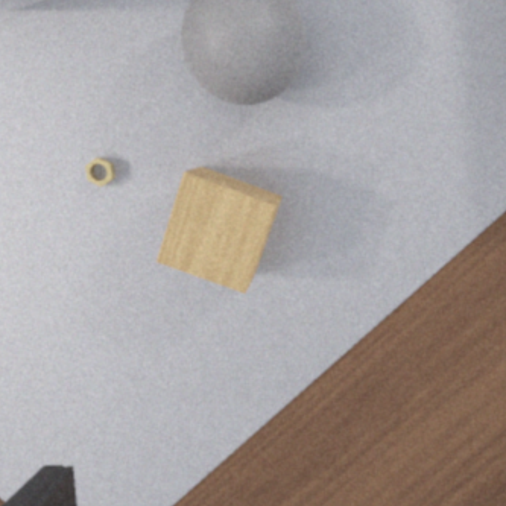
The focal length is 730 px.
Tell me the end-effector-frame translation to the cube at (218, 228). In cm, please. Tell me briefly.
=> 4.0 centimetres left, 3.8 centimetres up and 12.2 centimetres forward, relative to the hand.
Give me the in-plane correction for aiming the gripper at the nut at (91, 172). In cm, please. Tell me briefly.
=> Translate 9.2 centimetres left and 5.6 centimetres up.
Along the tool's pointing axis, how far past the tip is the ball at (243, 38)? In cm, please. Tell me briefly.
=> Roughly 11.1 centimetres ahead of the tips.
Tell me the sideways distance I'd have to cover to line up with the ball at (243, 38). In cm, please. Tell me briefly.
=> Should be 2.7 centimetres left.
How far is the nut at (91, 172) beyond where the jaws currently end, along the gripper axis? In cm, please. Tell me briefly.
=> I'd say 15.3 centimetres.
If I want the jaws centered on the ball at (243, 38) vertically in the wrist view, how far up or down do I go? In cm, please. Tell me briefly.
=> Just 9.9 centimetres up.
